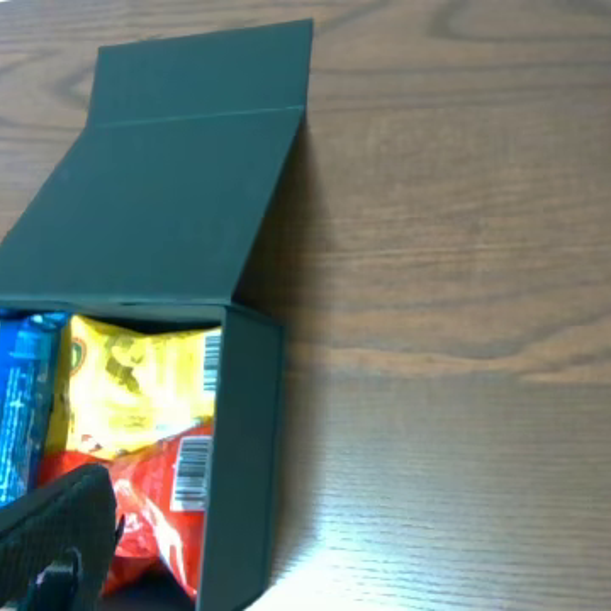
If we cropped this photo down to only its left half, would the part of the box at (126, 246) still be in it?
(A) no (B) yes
B

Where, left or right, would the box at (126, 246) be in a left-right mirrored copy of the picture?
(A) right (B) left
A

